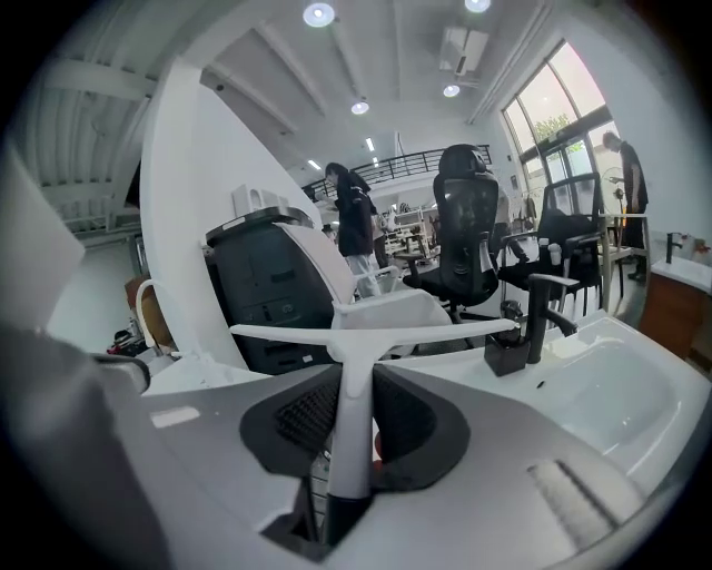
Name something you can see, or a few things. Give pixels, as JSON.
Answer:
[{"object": "squeegee", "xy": [355, 366]}]

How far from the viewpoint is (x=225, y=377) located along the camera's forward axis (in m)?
0.36

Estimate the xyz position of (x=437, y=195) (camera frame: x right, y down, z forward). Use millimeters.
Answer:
(364, -399, 679)

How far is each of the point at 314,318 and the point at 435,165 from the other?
229.77 inches

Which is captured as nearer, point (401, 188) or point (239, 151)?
point (239, 151)

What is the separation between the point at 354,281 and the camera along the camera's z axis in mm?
893

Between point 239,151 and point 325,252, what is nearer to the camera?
point 325,252

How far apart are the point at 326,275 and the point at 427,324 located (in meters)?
0.38

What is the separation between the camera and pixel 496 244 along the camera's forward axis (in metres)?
0.87

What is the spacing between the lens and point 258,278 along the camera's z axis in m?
0.73

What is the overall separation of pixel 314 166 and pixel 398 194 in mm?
3113

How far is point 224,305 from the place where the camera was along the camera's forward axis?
779 millimetres

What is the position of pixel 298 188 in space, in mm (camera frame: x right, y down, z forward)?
(-1412, -2208, 3543)

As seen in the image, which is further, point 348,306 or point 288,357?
point 288,357

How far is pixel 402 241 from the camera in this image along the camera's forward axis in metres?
4.78

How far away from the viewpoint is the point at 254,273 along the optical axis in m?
0.73

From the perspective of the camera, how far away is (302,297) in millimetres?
778

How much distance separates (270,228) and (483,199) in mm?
1049
